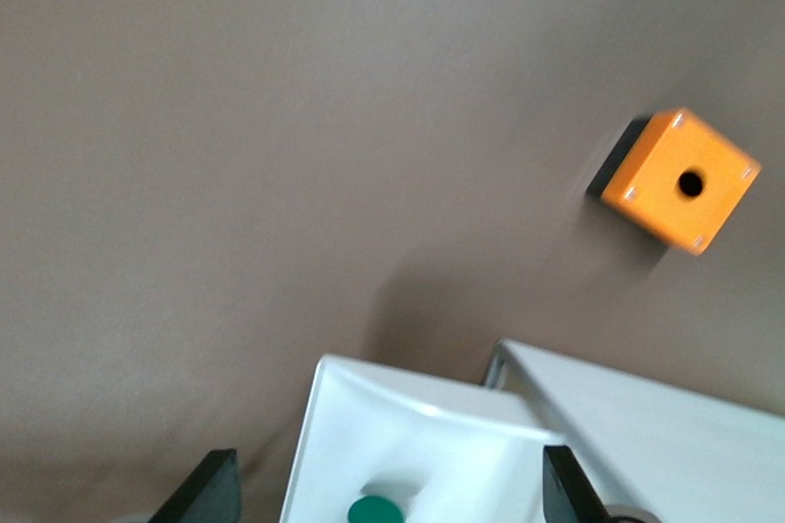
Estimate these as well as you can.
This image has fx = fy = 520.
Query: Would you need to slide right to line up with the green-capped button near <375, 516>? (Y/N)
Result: N.
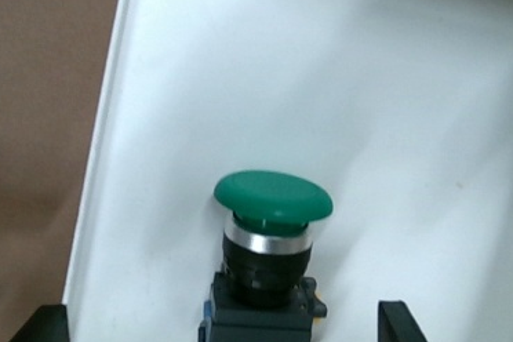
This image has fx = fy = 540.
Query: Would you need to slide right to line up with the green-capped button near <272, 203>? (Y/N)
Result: Y.
